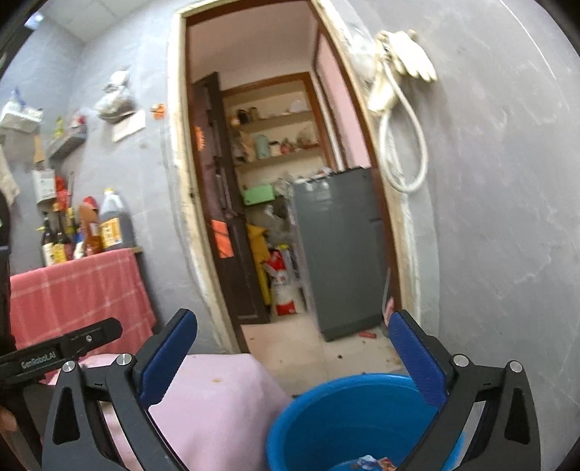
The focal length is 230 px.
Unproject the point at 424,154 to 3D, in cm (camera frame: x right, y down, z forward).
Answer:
(42.1, -25.7, 60.3)

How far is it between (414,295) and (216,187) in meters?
1.390

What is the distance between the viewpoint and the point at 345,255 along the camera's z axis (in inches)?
44.08

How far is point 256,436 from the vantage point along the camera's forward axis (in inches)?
8.34

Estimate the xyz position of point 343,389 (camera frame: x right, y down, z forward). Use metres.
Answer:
(0.093, 0.266, 0.327)

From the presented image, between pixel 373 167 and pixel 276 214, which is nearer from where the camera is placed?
pixel 373 167

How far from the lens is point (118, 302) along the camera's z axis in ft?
1.776

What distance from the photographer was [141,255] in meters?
0.741

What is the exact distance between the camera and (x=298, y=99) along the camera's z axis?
78.91 inches

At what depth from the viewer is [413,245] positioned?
0.732 meters

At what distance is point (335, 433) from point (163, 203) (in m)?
0.848

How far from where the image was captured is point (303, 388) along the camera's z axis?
32.99 inches

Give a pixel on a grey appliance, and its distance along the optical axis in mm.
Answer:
(340, 252), 1118 mm

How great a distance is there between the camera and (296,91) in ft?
6.559

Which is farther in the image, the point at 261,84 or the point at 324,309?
the point at 261,84

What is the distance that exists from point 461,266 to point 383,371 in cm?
55.0

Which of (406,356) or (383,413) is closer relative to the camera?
(406,356)

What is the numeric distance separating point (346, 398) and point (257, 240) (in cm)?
142.4
